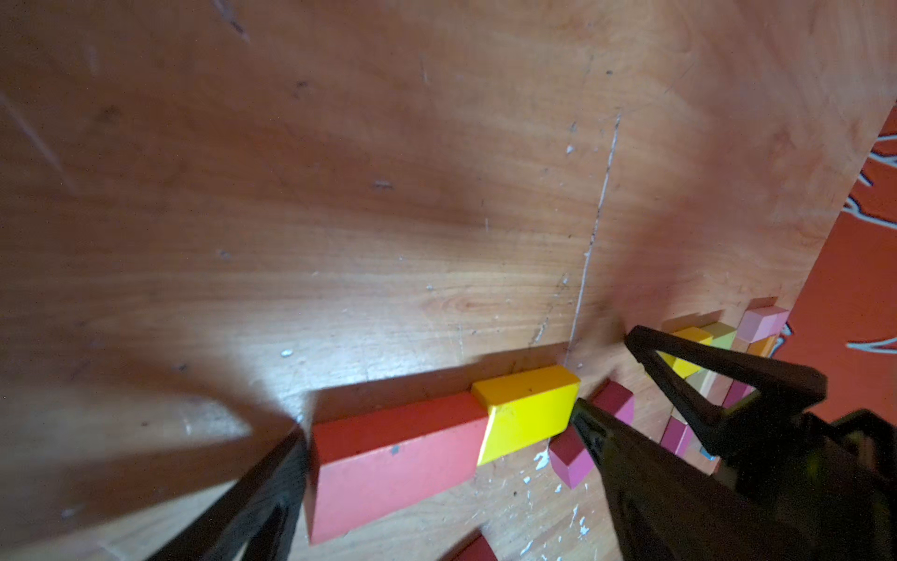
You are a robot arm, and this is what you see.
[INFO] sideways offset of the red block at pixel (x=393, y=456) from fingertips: Left: 19 millimetres
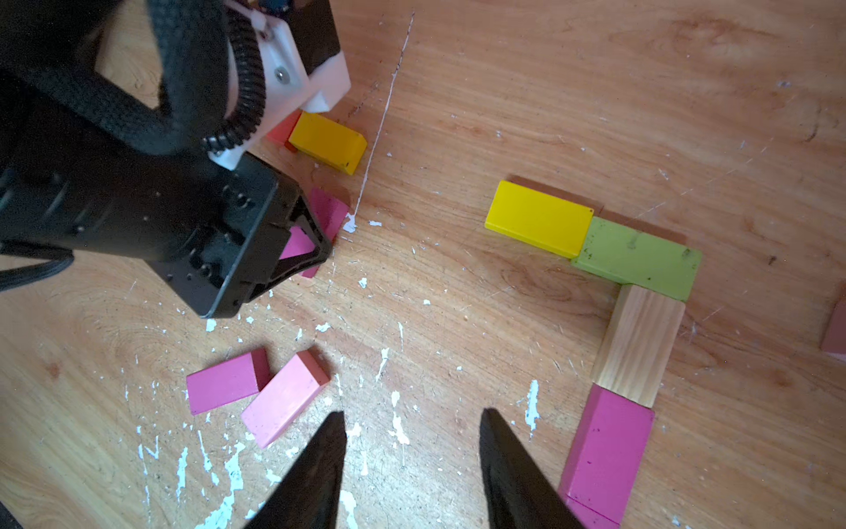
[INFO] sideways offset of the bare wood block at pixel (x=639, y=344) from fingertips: Right: 130 millimetres
